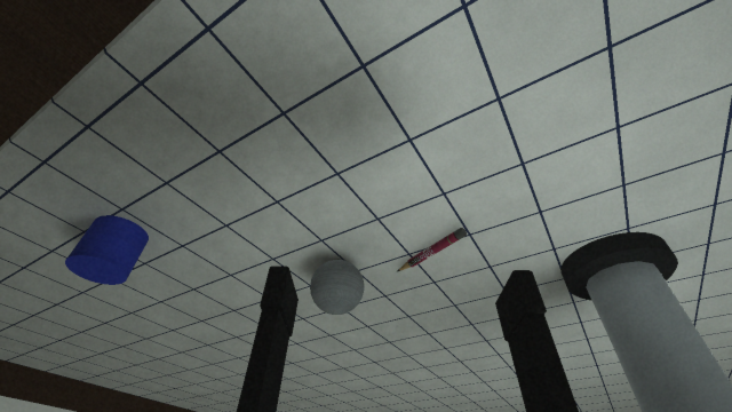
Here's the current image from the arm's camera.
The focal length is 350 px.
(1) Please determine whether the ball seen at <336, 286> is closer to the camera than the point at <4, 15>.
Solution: Yes.
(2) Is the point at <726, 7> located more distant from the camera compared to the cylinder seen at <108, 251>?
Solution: No.
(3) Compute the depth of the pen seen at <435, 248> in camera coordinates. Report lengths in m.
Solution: Maybe 0.312 metres.
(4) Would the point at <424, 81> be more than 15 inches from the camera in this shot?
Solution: No.
